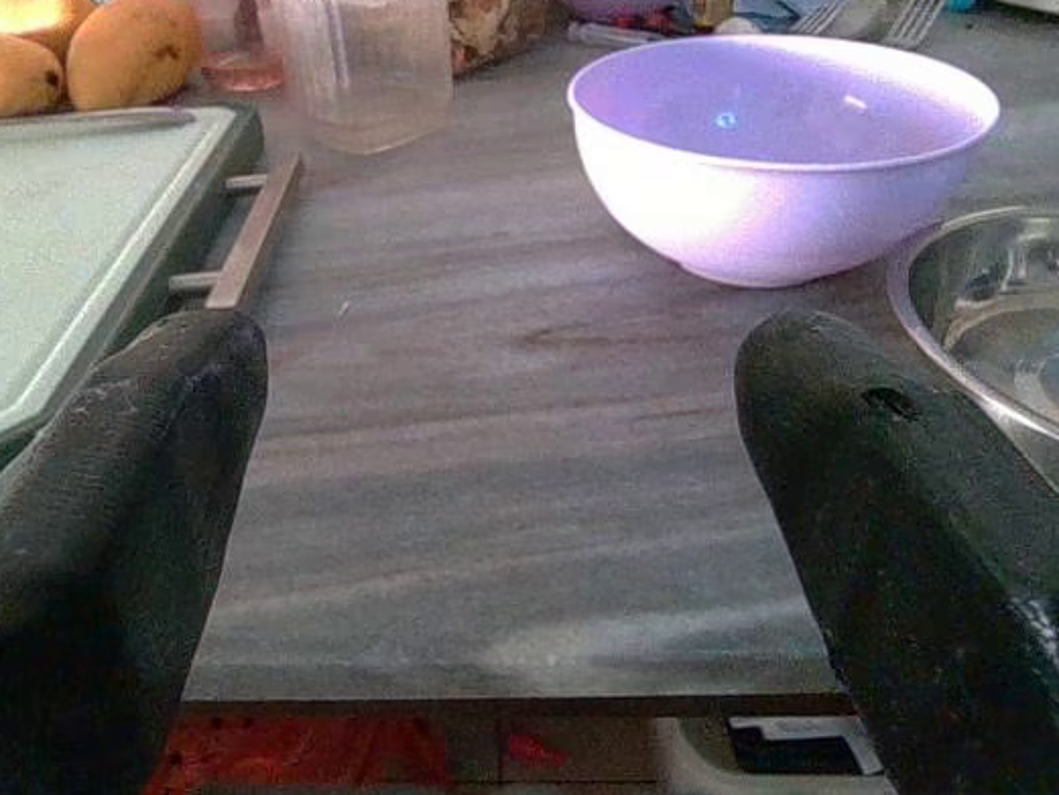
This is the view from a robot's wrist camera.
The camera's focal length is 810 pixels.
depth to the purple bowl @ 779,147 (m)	0.320
